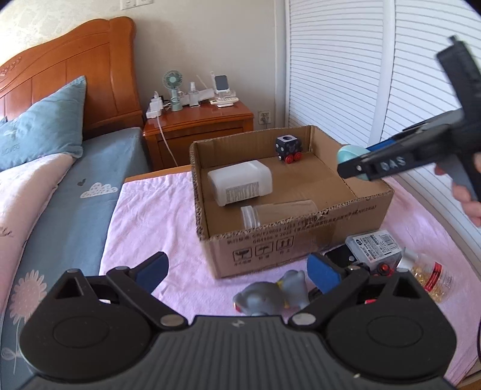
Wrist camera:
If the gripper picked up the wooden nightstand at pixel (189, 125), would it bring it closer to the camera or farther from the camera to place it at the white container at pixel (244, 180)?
Closer
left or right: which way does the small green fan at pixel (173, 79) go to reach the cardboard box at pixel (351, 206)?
Right
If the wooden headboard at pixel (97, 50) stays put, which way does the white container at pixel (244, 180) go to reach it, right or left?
Left
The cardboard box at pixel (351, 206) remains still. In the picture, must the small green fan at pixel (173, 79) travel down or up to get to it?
Down
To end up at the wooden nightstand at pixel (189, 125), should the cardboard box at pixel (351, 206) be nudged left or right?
Left
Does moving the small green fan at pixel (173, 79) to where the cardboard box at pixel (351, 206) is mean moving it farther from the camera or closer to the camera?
Closer
